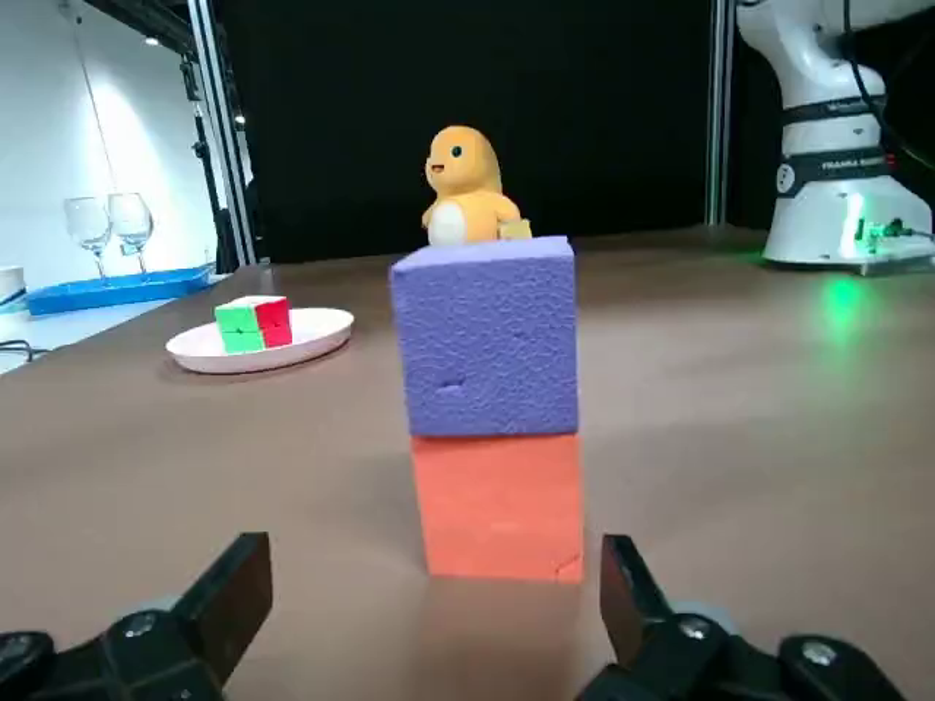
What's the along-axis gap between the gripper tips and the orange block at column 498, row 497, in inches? 2.1 inches
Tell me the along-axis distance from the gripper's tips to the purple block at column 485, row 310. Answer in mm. 38 millimeters
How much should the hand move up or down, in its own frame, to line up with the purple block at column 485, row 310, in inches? up: 2.4 inches
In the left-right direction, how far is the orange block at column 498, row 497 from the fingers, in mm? right: 18 millimeters
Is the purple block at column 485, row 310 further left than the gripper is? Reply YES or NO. NO
